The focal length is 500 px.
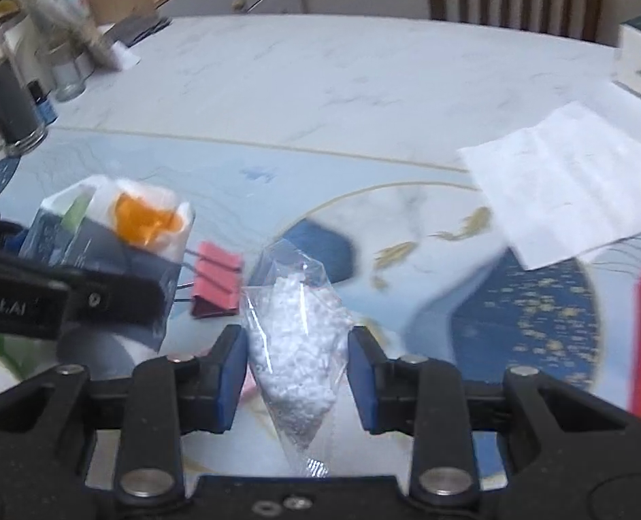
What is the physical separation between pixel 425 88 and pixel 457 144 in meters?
0.106

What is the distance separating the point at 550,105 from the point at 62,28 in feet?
2.072

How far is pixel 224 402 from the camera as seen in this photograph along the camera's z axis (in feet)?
0.332

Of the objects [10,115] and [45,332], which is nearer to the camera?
[45,332]

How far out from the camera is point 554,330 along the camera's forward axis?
30.3cm

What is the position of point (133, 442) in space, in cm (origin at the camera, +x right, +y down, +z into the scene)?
(-2.6, 2.7, 6.6)

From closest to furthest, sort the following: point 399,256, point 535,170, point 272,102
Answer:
point 399,256 → point 535,170 → point 272,102

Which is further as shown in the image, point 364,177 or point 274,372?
point 364,177

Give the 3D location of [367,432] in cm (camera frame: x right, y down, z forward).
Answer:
(2.7, 9.9, 27.8)

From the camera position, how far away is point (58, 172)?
0.502 metres

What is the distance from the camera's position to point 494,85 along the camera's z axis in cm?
49.5

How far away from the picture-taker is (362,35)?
0.612 metres

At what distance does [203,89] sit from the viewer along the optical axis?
574 mm

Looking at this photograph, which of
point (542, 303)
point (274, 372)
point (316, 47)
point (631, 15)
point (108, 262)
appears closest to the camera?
point (274, 372)

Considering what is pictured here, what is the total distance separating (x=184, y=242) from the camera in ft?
0.701

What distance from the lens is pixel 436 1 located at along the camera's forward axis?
3.754 ft

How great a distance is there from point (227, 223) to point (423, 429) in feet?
1.154

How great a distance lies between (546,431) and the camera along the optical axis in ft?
0.226

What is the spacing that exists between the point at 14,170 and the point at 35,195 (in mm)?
83

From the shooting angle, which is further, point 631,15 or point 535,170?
point 631,15

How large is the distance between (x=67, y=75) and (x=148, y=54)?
0.130 metres

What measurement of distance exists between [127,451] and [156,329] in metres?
0.131

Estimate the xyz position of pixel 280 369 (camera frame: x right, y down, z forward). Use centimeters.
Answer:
(-1.1, 3.1, 13.9)
